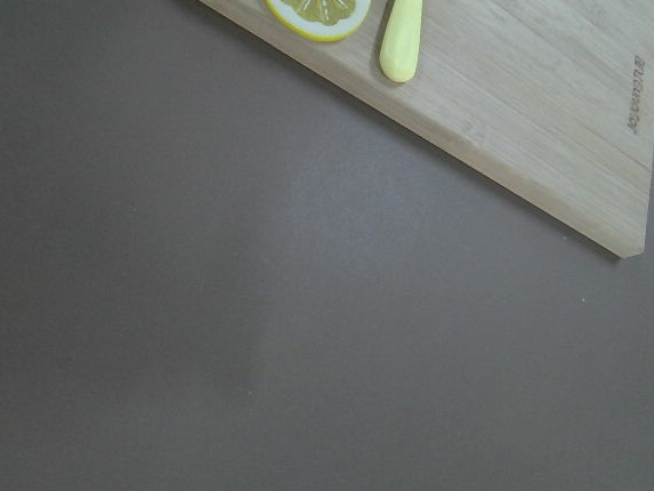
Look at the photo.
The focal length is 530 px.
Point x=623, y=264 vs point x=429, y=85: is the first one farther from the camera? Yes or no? Yes
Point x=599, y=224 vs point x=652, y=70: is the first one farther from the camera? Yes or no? No
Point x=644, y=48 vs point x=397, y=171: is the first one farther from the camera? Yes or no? Yes
